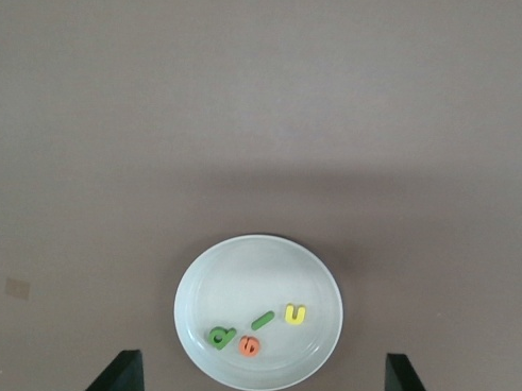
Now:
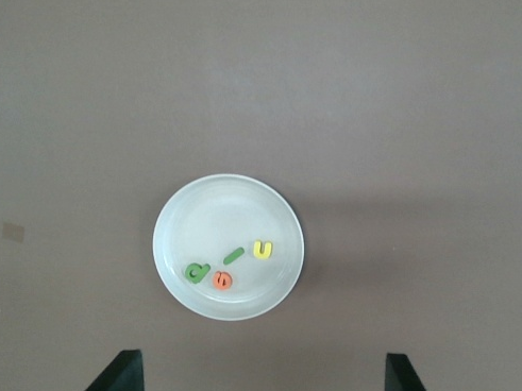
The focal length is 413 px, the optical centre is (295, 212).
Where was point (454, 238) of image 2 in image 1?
[506, 305]
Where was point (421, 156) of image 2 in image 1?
[474, 216]
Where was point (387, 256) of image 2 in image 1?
[432, 323]
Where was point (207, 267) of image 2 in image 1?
[233, 331]
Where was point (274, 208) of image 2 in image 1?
[309, 270]
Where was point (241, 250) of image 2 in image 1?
[271, 314]
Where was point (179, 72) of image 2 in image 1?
[206, 118]
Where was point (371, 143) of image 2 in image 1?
[419, 201]
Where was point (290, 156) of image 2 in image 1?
[329, 213]
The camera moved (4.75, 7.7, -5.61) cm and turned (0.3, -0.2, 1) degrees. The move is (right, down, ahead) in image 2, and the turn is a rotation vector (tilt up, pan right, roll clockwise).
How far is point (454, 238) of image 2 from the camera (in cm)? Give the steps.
Same point in image 1: (506, 305)
Lens distortion: small
Without the rotation = (506, 305) rotated by (-0.3, 0.2, -1) degrees = (510, 304)
Parallax in y = 304 − 238 = 66 px
Pixels from centre = 304 − 212 = 92 px
Depth = (focal length × move down − pixels from centre × move ahead) / parallax = (413 × 7.7 − 92 × (-5.61)) / 66 = (3180.1 − (-516.12)) / 66 = 3696.22 / 66 = 56.0 cm
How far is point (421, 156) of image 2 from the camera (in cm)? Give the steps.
Same point in image 1: (474, 216)
Lens distortion: small
Without the rotation = (474, 216) rotated by (-0.3, 0.2, -1) degrees = (476, 215)
Parallax in y = 215 − 156 = 59 px
Pixels from centre = 215 − 212 = 3 px
Depth = (focal length × move down − pixels from centre × move ahead) / parallax = (413 × 7.7 − 3 × (-5.61)) / 59 = (3180.1 − (-16.83)) / 59 = 3196.93 / 59 = 54.2 cm
